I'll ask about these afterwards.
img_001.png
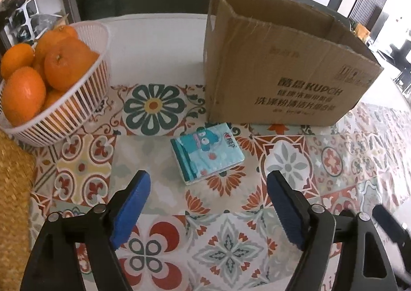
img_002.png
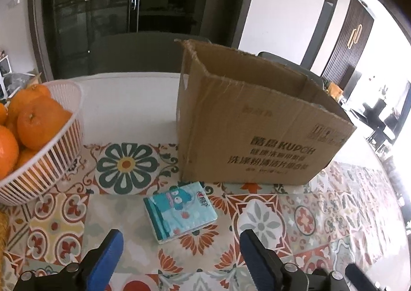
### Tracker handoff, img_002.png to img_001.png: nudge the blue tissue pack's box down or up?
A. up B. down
A. up

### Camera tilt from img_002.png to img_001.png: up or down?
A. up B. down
B. down

